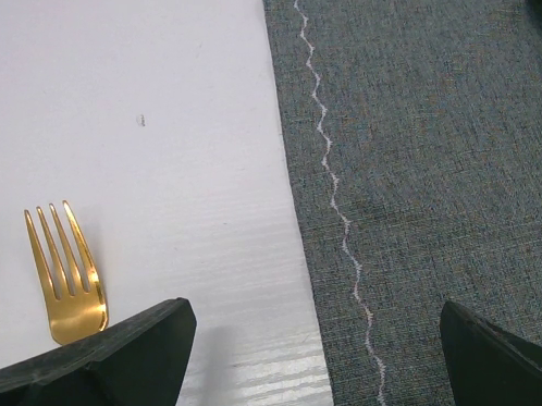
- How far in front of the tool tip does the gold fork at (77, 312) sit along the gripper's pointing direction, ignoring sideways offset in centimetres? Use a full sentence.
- The forward offset of the gold fork at (77, 312) from the gripper's fingertips along the gripper's pointing direction is 1.1 cm.
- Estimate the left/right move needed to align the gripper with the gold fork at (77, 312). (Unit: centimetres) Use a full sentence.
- Laterally, the gold fork at (77, 312) lies away from the gripper tips by 9.9 cm left.
